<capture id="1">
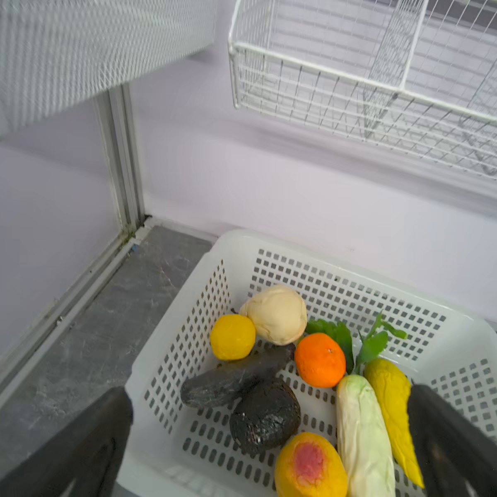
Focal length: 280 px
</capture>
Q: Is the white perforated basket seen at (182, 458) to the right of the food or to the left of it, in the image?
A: Left.
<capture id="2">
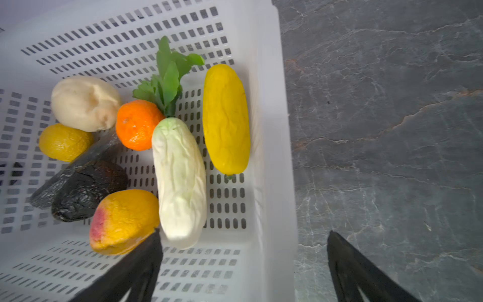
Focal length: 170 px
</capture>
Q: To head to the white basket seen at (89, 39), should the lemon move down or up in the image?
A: Up.
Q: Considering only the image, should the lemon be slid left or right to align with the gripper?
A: Right.
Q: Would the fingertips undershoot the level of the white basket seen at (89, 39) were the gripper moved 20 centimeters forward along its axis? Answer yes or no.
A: No.
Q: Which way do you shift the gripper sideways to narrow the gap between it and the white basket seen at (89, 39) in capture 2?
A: Left.
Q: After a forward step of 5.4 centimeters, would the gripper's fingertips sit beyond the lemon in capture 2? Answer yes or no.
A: No.
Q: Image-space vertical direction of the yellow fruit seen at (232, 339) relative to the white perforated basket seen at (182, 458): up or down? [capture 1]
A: Up.
